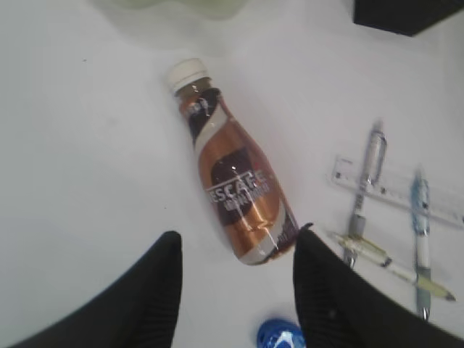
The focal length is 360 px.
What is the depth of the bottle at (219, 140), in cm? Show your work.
Actual size ≈ 16.3 cm
Opposite edges: (181, 61), (275, 256)
Size in the image = √((275 − 181)² + (256 − 61)²) = 216 px
Depth = focal length × actual size ÷ size in the image = 360 × 16.3 ÷ 216 = 27.2 cm
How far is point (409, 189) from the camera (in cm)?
35.3
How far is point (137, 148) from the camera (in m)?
0.298
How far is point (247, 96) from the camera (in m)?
0.322
